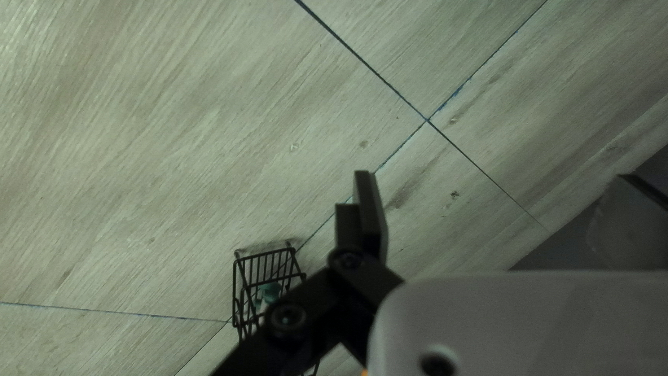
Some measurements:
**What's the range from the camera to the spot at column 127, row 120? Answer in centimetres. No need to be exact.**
It's 24 cm away.

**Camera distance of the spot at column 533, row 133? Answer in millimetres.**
That's 435 mm.

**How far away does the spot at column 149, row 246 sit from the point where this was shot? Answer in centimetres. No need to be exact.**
Somewhere near 31 cm.

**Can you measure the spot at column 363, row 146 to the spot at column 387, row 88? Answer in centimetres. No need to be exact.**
Roughly 5 cm.

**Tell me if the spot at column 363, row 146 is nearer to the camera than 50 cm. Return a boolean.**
true

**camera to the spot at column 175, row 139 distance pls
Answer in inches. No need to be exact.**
That's 10 in.

